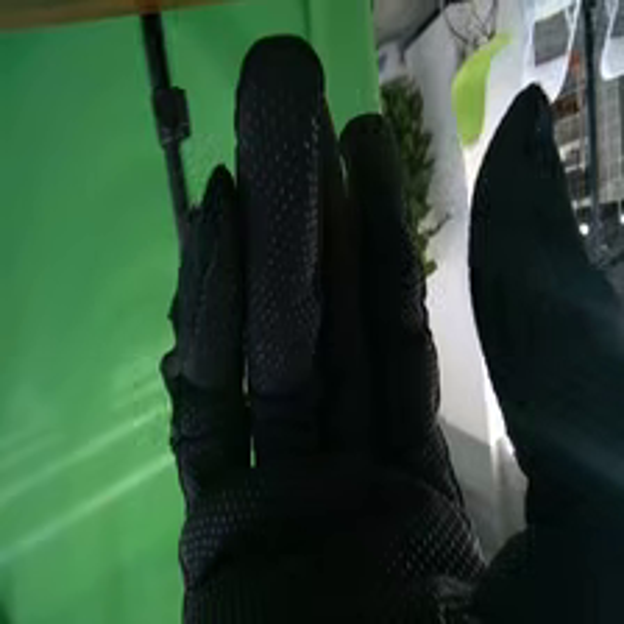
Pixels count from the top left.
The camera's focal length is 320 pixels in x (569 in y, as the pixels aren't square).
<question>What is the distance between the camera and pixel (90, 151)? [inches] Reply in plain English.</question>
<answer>It's 39.0 inches away.</answer>
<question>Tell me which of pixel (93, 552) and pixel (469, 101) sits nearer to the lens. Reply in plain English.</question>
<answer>Pixel (93, 552), by the look of it.</answer>
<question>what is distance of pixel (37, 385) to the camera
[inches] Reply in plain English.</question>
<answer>About 37.3 inches from the camera.</answer>
